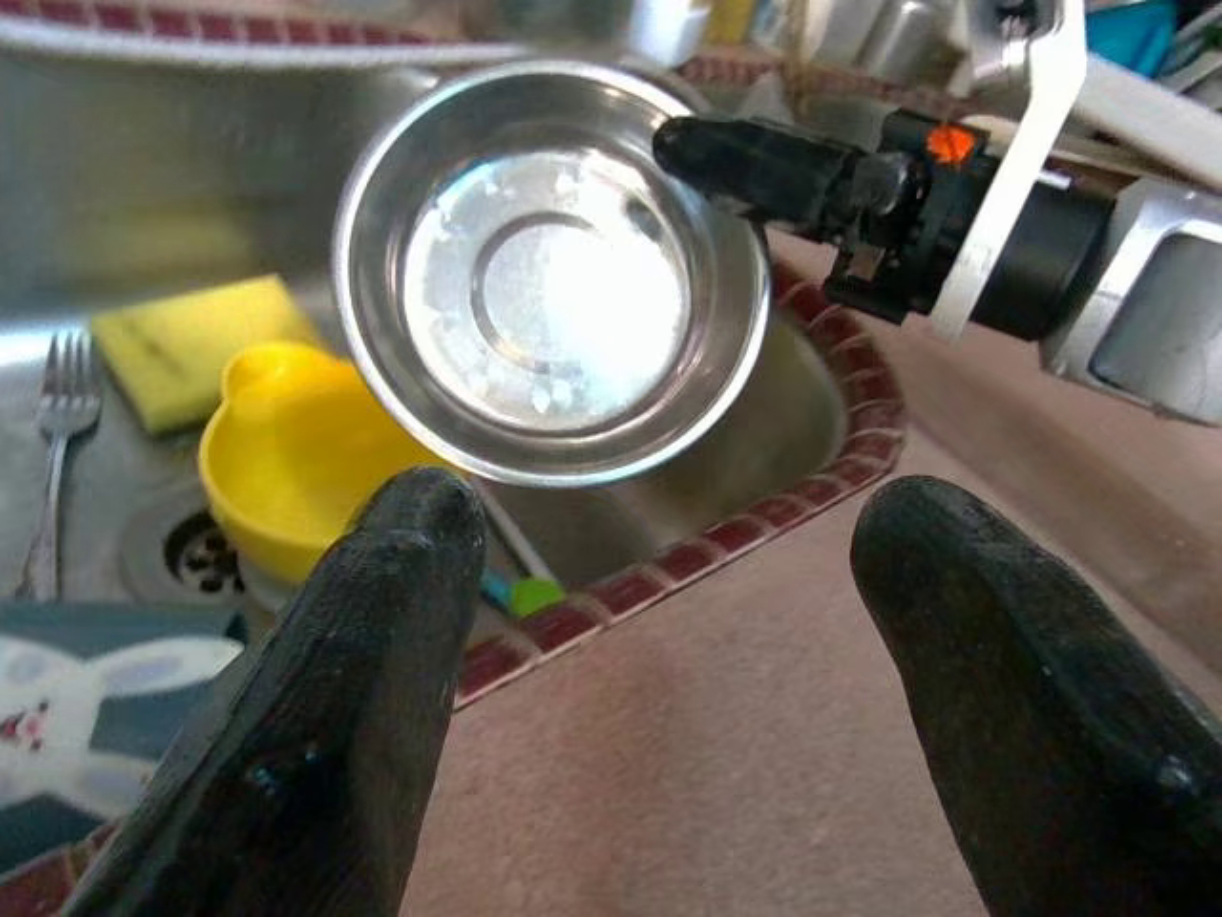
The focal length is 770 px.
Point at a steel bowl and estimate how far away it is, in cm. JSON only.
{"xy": [554, 310], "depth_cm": 26.0}
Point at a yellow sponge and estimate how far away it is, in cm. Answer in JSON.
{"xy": [167, 348], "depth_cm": 37.4}
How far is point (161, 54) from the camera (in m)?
0.32
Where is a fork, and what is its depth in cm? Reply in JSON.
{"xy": [69, 402], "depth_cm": 36.0}
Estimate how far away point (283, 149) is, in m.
0.38
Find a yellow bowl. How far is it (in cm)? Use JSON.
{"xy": [298, 447], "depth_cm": 32.3}
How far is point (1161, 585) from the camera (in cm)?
25.3
